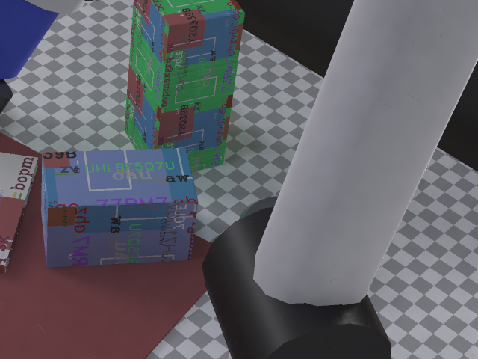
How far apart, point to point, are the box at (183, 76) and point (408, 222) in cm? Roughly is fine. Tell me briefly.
25 cm or so.
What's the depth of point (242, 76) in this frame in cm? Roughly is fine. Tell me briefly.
Looks like 132 cm.
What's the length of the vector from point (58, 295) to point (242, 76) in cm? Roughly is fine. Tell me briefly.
~36 cm
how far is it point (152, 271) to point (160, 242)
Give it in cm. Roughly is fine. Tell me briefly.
3 cm or so.
